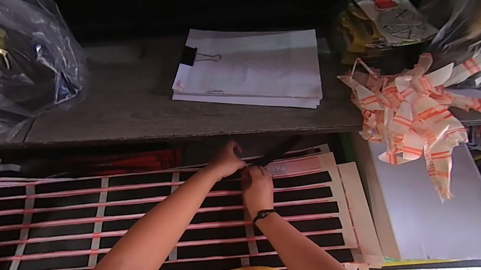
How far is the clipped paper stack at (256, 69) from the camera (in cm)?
34.0
